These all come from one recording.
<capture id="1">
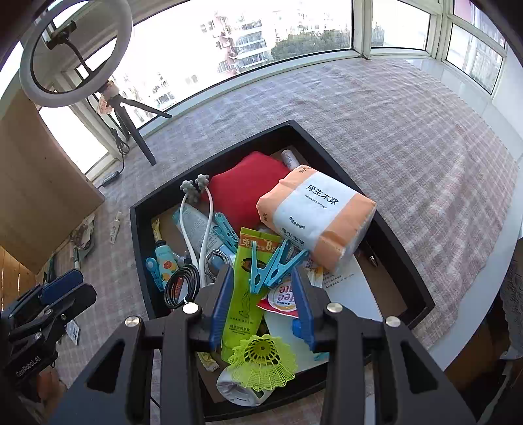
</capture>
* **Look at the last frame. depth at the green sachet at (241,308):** 0.20 m
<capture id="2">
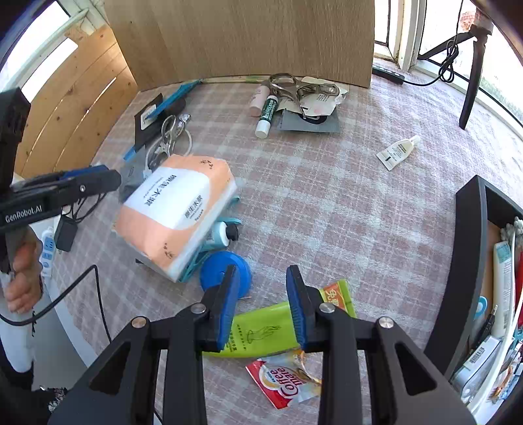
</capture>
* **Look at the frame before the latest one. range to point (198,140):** 0.41 m
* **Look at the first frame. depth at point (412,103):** 0.37 m
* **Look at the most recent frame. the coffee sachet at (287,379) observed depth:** 0.14 m
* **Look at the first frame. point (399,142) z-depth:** 0.32 m
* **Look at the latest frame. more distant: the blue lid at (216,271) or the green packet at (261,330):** The blue lid
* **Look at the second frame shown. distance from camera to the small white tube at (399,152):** 0.18 m
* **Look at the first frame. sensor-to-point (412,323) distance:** 0.16 m
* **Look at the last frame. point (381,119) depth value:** 0.20 m
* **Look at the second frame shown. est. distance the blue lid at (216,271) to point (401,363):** 0.16 m
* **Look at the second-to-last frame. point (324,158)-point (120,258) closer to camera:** Point (324,158)
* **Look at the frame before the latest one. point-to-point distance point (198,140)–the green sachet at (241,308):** 0.36 m
